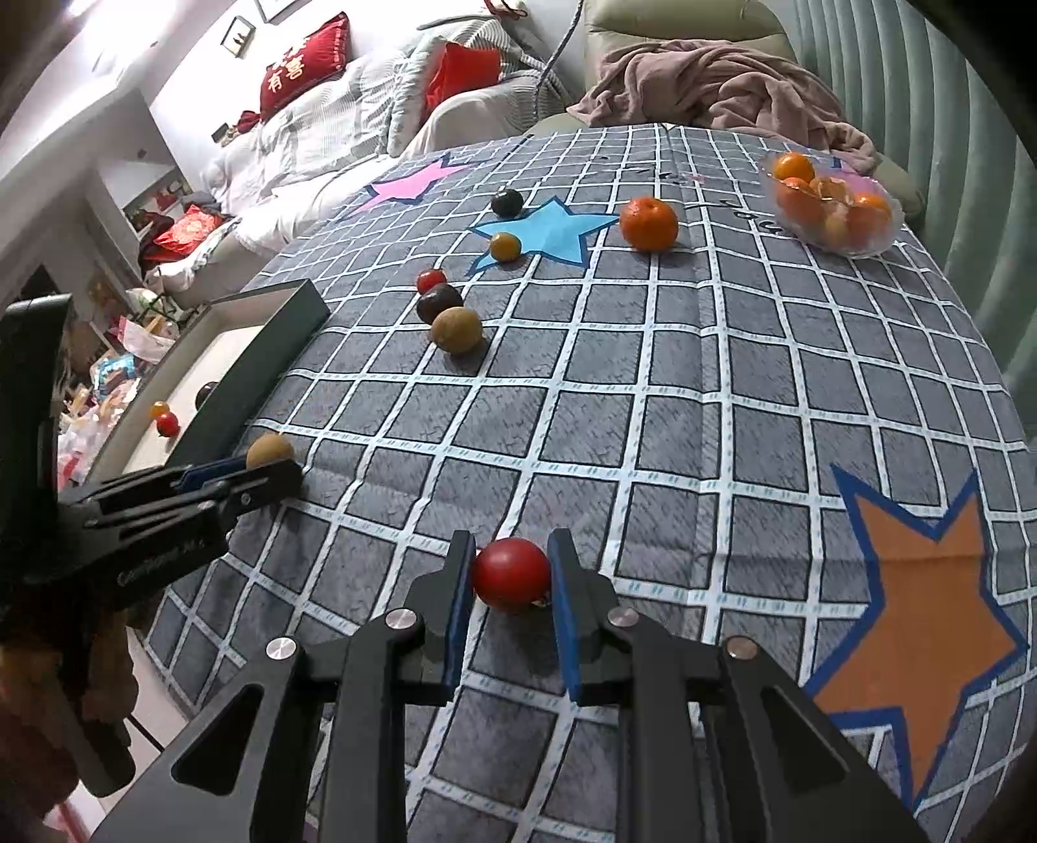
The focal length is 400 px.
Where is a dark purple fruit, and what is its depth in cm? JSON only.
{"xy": [441, 297], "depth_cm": 21.6}
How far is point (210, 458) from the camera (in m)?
0.212
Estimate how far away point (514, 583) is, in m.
0.103
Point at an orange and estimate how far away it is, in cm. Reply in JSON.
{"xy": [649, 226], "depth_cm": 21.1}
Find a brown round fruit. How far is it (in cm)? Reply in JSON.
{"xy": [455, 332], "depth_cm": 19.7}
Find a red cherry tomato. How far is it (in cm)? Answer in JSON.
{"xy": [512, 569], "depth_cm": 10.4}
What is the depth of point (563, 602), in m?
0.084
